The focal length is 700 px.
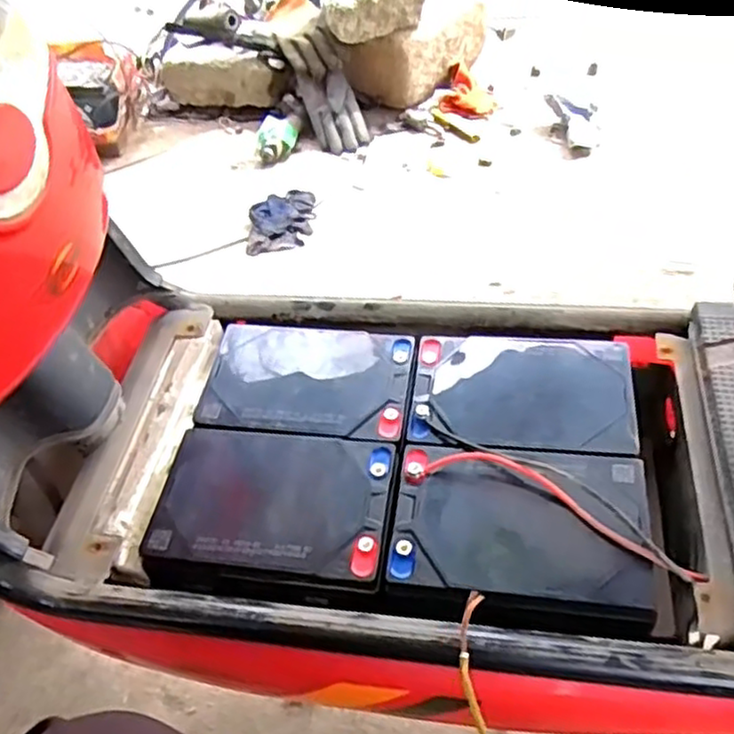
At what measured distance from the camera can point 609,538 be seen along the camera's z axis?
1.301ft

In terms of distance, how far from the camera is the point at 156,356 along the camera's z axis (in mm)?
517

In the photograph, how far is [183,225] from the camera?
108.9 cm

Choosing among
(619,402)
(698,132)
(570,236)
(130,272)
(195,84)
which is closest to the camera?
(619,402)

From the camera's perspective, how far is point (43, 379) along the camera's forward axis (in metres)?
0.428

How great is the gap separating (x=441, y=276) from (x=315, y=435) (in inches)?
24.67

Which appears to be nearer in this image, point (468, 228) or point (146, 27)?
point (468, 228)

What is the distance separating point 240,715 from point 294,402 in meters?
0.344

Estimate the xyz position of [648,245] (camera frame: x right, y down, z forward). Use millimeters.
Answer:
(406, -175, 1009)

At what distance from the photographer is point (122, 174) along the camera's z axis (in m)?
1.191

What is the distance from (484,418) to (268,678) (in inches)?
8.47

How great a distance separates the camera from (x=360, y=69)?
4.087 ft

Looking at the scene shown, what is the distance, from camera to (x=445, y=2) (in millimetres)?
1222

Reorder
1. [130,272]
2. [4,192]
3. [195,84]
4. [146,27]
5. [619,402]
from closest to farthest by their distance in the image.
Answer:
[4,192], [619,402], [130,272], [195,84], [146,27]

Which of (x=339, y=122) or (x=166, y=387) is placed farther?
(x=339, y=122)

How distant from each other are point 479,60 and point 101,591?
50.47 inches

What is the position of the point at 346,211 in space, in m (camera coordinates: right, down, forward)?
(-0.034, -0.252, 1.130)

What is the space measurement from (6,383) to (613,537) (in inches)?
13.28

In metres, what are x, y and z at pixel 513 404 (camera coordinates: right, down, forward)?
(0.097, 0.025, 0.464)

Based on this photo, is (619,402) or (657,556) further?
(619,402)

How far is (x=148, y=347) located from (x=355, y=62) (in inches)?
35.43

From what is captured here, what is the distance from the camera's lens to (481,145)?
1.231 meters

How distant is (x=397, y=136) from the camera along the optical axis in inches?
49.18
